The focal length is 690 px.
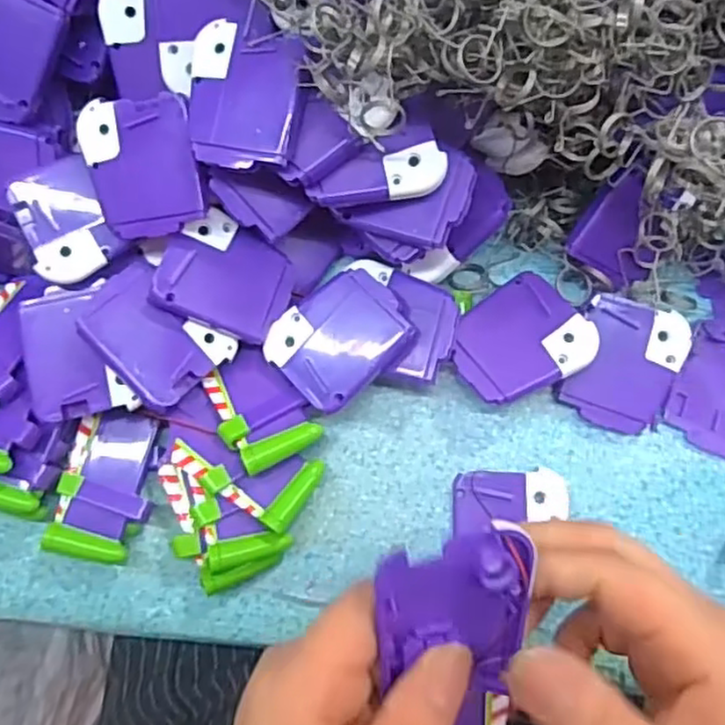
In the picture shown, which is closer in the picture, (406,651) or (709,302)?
(406,651)

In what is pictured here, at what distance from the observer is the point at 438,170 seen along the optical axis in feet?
0.952

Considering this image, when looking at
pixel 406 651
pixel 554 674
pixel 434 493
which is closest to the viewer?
pixel 554 674

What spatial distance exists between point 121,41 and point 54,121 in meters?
0.054

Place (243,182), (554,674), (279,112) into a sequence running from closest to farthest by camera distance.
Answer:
(554,674)
(279,112)
(243,182)

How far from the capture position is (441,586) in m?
0.234

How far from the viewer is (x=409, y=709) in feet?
0.741

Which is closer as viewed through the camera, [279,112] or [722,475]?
[279,112]

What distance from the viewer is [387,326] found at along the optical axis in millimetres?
314

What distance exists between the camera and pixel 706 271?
0.339 metres

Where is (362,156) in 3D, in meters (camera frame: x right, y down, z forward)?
(0.000, -0.091, 0.289)

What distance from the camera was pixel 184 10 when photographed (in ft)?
0.922

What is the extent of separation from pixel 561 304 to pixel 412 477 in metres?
0.110

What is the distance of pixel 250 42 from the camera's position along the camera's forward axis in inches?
10.72

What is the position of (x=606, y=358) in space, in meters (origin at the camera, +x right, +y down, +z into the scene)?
(0.119, -0.004, 0.335)

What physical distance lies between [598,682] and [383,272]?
19.0 centimetres

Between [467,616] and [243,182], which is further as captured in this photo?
[243,182]

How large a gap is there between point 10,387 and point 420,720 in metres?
0.221

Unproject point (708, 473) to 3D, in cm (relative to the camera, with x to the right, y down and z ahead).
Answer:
(16.4, 5.0, 33.4)

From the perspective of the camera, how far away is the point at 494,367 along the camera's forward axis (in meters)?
0.321

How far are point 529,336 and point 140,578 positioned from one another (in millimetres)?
215

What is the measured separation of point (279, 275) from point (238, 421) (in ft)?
0.231

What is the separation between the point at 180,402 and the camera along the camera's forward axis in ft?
1.080
